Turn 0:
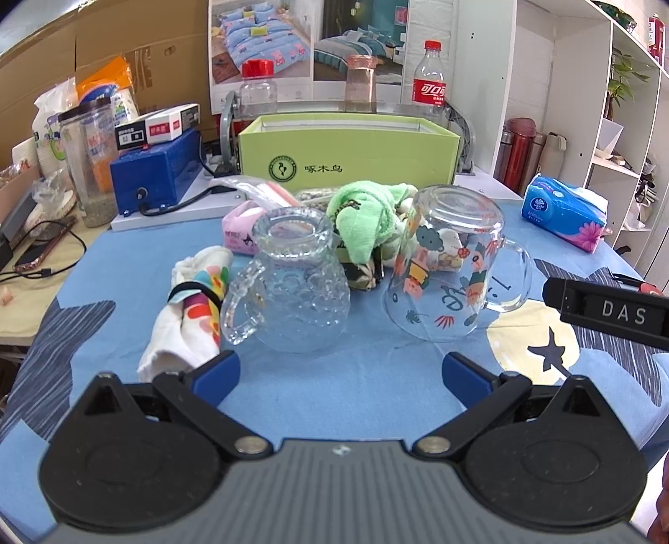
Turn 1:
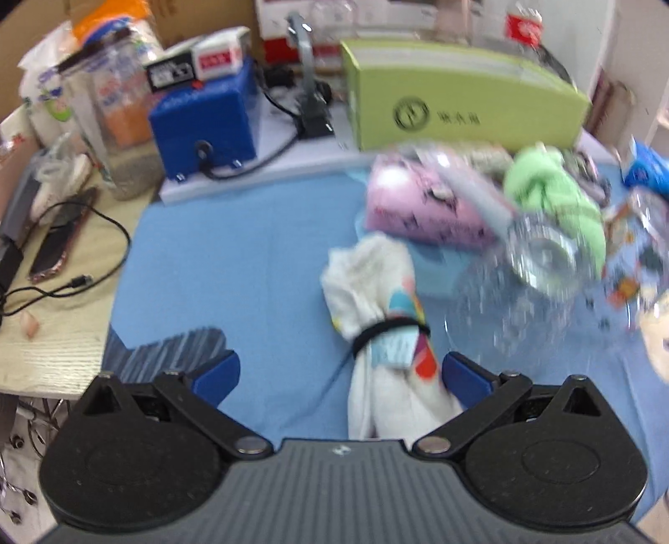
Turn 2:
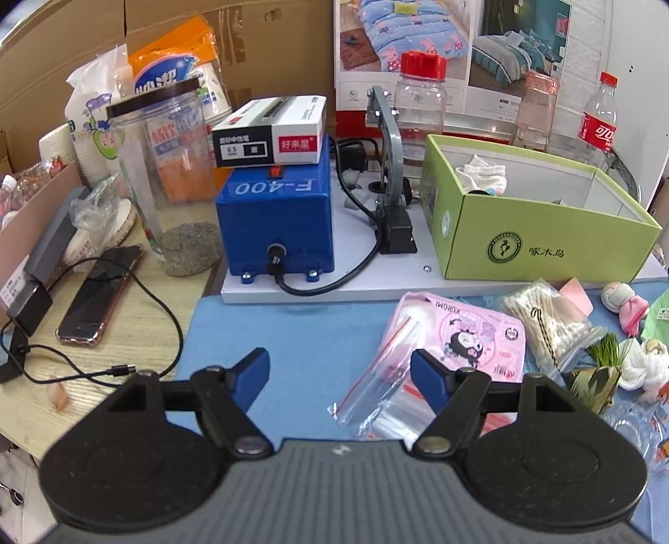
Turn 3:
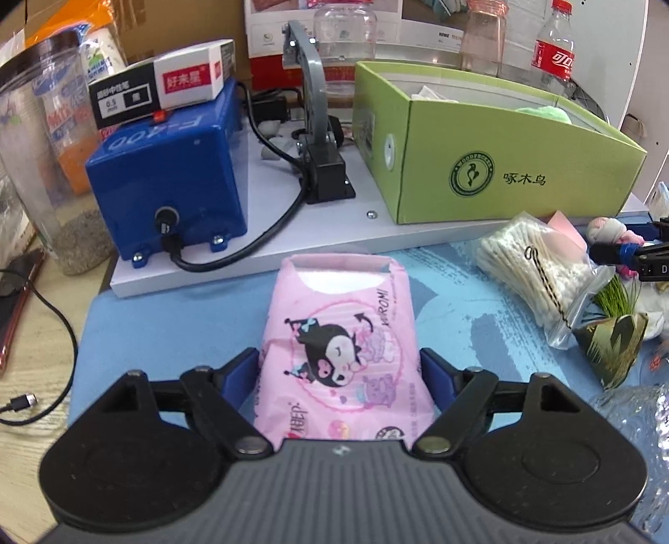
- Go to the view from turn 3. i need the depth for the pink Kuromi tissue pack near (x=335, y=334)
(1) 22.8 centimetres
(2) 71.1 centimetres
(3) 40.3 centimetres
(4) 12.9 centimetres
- 4
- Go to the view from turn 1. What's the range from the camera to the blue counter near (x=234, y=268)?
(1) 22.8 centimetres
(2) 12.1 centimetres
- 1
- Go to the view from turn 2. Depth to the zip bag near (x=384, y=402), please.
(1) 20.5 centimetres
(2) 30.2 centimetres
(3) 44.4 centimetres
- 1
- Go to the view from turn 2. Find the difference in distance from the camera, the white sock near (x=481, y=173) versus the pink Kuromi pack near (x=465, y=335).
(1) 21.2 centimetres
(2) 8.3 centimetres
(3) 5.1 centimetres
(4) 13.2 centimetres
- 4
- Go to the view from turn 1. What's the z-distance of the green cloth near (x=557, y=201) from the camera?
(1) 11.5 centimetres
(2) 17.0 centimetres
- 2
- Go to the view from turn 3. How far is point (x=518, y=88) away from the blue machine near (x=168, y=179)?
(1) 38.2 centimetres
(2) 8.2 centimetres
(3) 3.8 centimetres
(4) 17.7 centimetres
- 1
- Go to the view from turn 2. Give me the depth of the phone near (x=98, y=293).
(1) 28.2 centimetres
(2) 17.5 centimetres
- 1
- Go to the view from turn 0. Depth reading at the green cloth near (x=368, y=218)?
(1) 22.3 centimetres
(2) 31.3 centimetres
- 1
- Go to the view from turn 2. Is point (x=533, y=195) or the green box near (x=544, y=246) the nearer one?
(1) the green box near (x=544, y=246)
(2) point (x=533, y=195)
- 1
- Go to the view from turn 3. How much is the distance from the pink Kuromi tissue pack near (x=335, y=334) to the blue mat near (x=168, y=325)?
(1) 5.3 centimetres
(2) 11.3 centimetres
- 2
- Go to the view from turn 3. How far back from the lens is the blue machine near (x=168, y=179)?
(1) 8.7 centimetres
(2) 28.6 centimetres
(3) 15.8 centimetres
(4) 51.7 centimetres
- 3
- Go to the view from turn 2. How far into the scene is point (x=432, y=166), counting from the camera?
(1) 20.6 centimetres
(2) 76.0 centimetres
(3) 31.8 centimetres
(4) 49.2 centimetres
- 3
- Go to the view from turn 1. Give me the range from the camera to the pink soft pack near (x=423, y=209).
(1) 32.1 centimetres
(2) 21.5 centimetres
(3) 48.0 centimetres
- 2
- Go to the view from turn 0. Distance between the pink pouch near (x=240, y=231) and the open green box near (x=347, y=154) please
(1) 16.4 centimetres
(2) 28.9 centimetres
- 1
